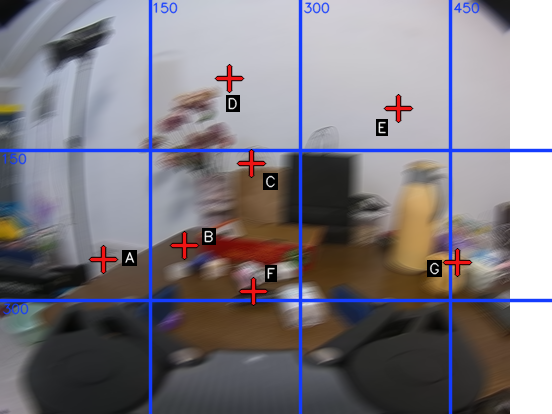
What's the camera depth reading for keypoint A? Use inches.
50.3 inches

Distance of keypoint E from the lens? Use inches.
28.5 inches

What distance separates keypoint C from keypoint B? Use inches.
16.6 inches

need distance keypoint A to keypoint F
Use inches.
49.8 inches

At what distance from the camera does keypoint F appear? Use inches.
18.3 inches

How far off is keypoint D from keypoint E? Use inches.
28.0 inches

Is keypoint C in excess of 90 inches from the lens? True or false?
false

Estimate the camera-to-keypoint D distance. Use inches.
33.8 inches

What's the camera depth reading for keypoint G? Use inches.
17.3 inches

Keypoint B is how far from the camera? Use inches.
30.6 inches

